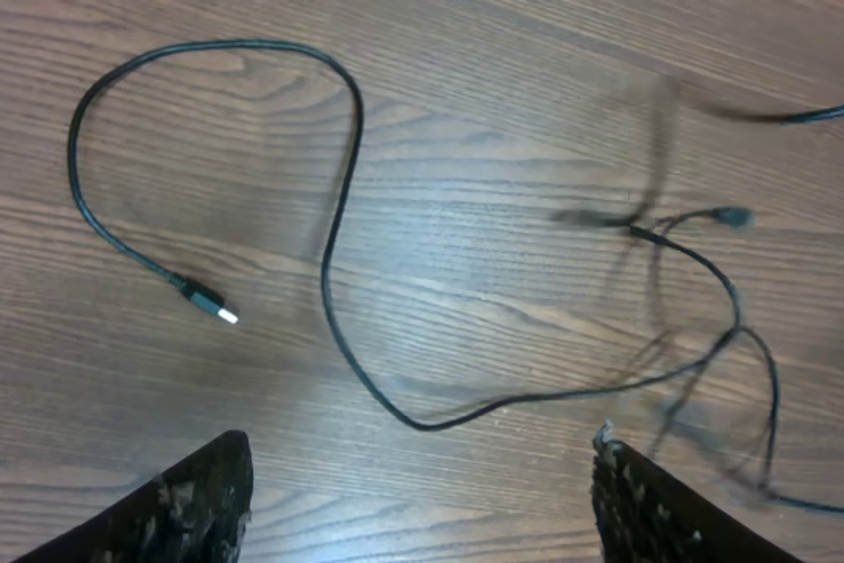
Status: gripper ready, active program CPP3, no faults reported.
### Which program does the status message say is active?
CPP3

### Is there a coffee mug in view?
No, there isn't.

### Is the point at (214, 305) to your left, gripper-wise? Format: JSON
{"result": true}

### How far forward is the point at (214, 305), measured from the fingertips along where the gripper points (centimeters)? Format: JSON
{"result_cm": 21.1}

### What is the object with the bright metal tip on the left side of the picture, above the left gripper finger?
It is a black USB-style plug on the end of a cable.

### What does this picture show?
A thin dark cable with a plug on its end winds across a brown wood-grain surface, with more dark cable, partly blurred, on the right and two dark gripper fingers at the bottom edge.

